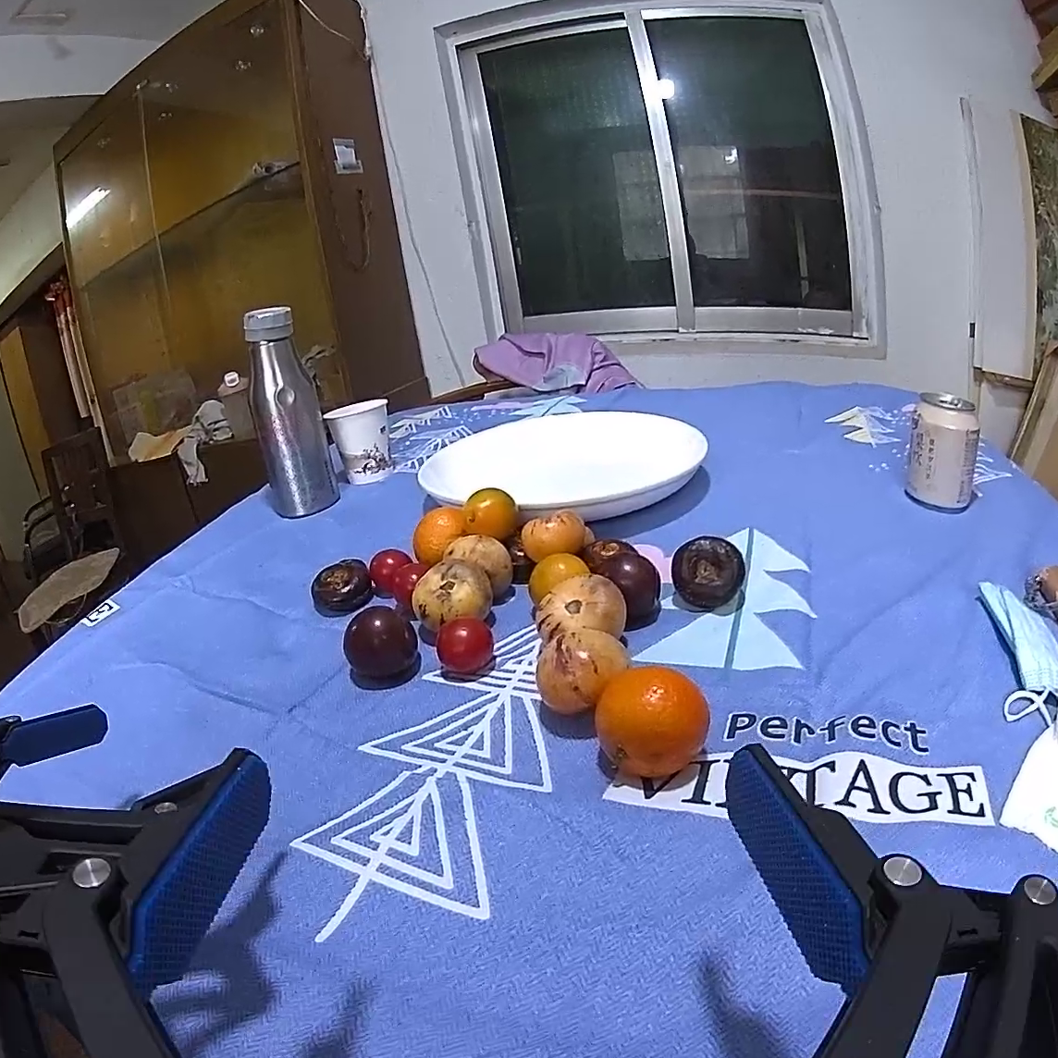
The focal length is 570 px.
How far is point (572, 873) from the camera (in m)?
0.184
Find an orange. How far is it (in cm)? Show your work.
Position in the image: (653, 719)
Edges: (637, 775), (665, 668)
Span in pixels = sqrt((665 - 637)^2 + (775 - 668)^2) = 111 px
True span ≈ 4.3 cm
Distance from the camera = focal length * true span / span in pixels = 570 * 4.3 / 111 = 22.1 cm
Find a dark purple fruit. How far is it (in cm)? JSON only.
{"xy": [709, 564], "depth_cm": 30.9}
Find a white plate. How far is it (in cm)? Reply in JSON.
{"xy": [596, 463], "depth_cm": 52.9}
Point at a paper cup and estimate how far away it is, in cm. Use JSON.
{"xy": [360, 426], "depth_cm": 58.4}
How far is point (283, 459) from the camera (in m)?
0.537
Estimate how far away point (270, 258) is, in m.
1.258
